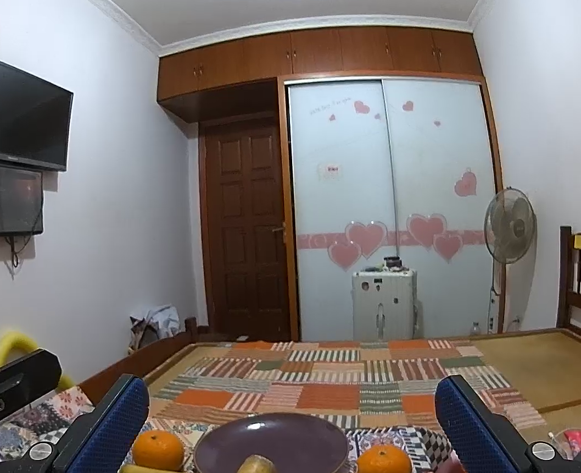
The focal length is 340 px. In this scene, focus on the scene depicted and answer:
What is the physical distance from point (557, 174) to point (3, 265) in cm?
266.7

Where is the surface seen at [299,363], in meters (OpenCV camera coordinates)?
(0.033, 0.484, 1.244)

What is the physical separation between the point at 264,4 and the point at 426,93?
4.360 ft

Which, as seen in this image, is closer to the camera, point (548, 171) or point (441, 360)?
point (441, 360)

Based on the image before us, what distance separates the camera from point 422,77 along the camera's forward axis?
7.152ft

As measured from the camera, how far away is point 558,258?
54.56 inches

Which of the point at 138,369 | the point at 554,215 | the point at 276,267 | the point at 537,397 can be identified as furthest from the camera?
the point at 276,267

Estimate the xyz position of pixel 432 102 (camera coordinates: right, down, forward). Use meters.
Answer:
(1.012, -1.004, 2.185)

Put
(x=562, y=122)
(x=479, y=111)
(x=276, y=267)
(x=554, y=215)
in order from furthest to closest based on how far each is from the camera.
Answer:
(x=276, y=267) > (x=479, y=111) > (x=554, y=215) > (x=562, y=122)

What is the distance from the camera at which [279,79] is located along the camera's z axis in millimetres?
2343

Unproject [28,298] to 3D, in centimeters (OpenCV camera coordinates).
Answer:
(-118.9, 23.0, 118.4)

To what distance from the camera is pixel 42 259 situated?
1304 mm

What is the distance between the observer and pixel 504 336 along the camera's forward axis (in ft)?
4.32

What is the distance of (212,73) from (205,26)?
1.399ft

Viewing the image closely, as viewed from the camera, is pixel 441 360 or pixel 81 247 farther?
pixel 81 247

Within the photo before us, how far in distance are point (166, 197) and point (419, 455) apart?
267.7 centimetres

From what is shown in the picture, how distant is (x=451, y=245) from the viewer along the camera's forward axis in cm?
214.4

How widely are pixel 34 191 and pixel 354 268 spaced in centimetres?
196.0

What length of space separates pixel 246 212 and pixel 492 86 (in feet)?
7.59

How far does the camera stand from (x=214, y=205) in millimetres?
3095

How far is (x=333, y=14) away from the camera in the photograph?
221.9cm

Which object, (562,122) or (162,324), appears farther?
(162,324)

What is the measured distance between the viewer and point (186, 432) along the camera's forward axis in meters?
0.45
